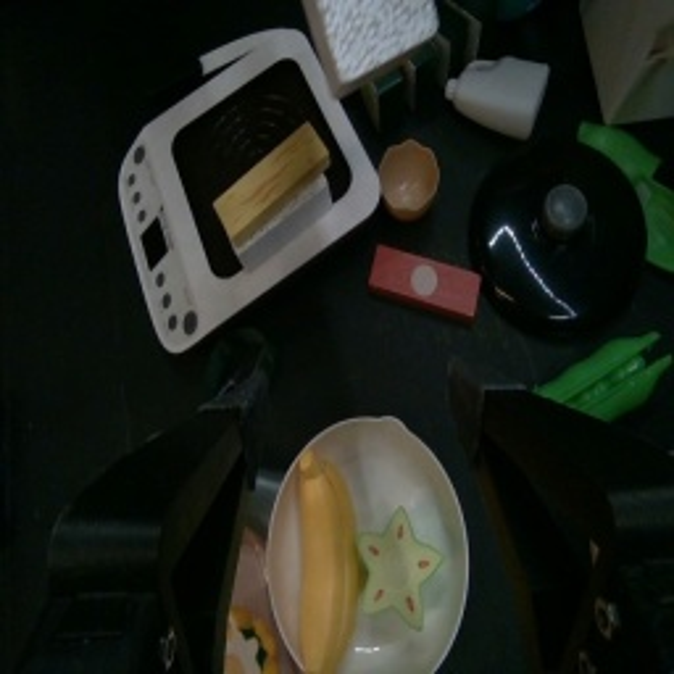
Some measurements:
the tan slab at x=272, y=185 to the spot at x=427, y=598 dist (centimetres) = 21.0
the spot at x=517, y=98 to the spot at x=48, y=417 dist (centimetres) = 39.8
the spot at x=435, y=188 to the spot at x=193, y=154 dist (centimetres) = 18.9
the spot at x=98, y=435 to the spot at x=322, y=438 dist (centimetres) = 17.5
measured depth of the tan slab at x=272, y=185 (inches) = 10.4
